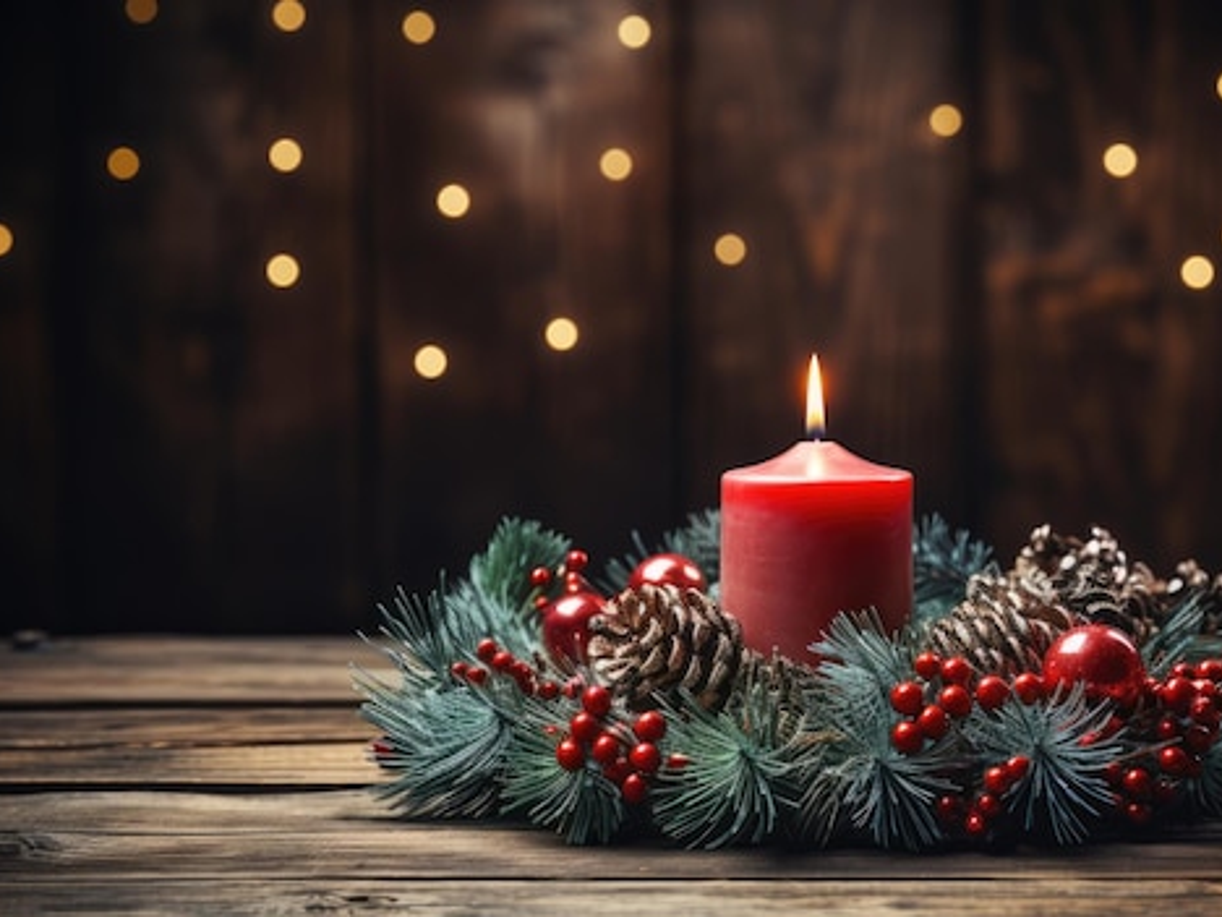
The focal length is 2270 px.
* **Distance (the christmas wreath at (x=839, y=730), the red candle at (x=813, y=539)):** 10 cm.
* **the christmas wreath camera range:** 82 cm.
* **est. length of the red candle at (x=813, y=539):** 12 cm.
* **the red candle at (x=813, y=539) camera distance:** 89 cm.
